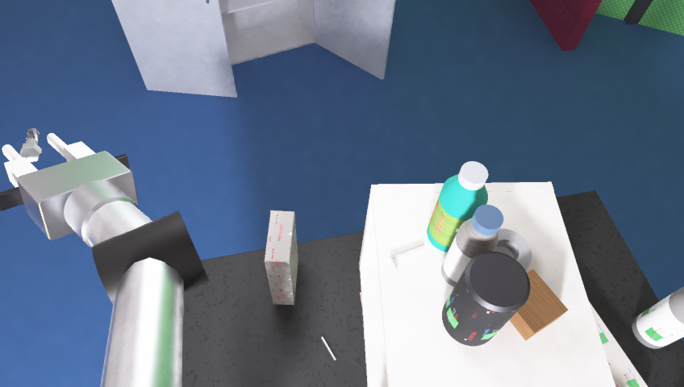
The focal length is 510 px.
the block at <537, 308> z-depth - 59 cm
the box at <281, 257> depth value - 74 cm
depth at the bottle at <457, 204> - 57 cm
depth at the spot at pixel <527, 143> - 225 cm
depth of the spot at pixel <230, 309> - 88 cm
